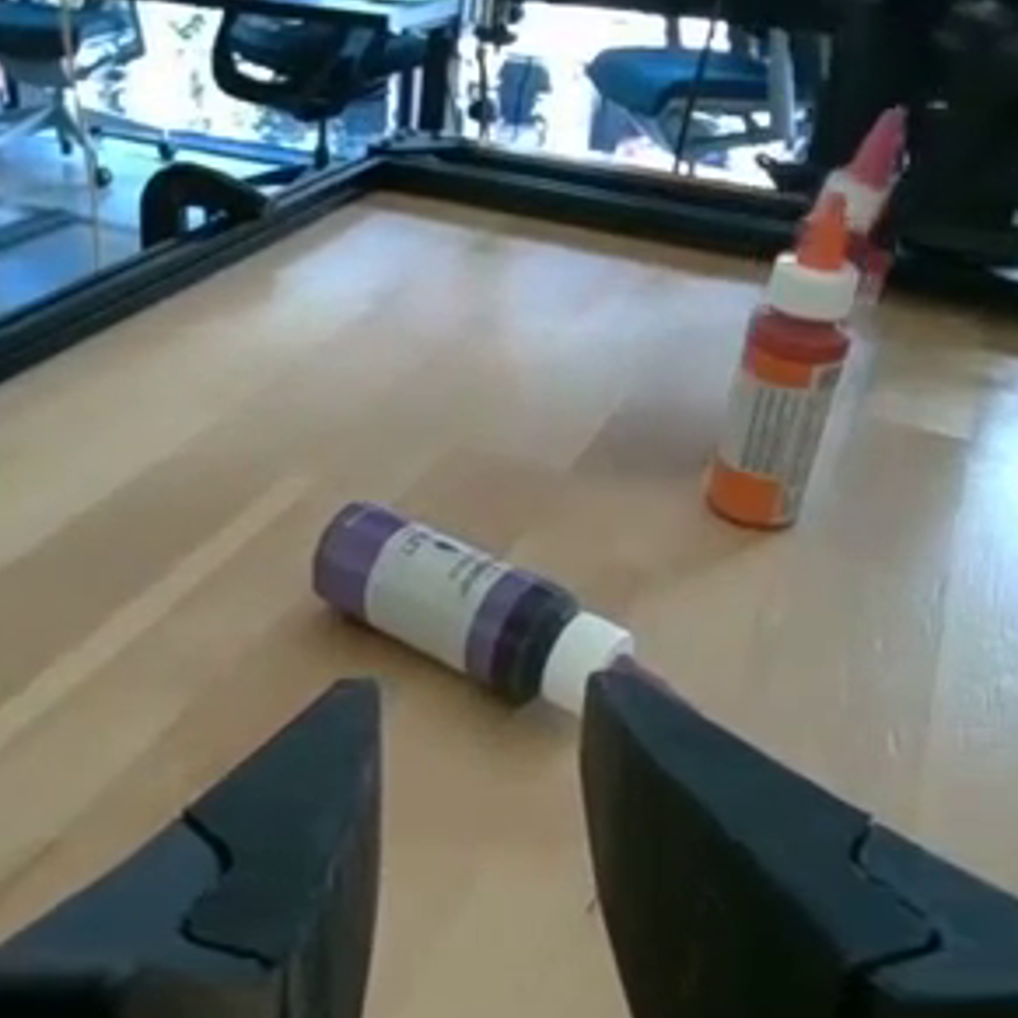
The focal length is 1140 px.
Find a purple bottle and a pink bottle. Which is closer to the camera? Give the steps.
Purple bottle: at (495, 620), depth ≈ 31.9 cm
Pink bottle: at (862, 183), depth ≈ 38.1 cm
Depths: 31.9 < 38.1
Closer: purple bottle
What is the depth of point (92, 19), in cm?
347.4
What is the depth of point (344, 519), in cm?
35.4
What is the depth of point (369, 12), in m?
1.894
